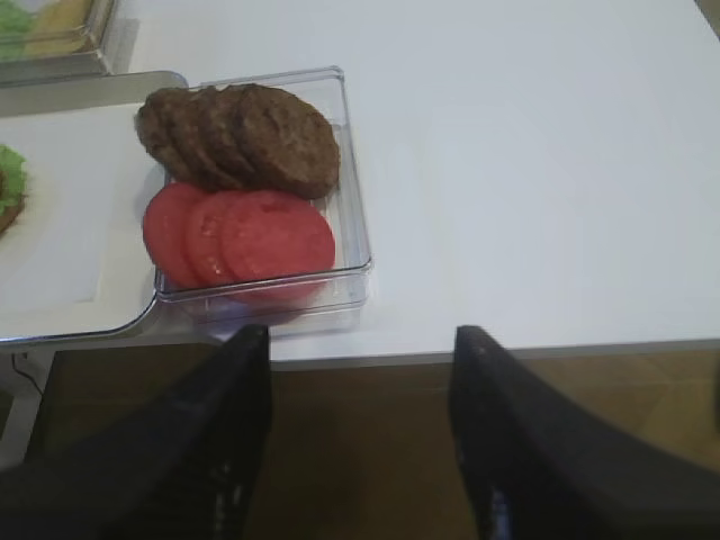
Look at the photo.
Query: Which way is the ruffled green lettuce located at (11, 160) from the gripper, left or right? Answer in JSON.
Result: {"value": "left"}
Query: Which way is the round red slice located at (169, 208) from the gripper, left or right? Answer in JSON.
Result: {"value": "left"}
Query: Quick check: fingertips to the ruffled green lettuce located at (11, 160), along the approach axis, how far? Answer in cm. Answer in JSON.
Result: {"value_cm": 32.8}
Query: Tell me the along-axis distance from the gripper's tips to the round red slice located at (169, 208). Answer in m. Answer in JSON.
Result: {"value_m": 0.230}
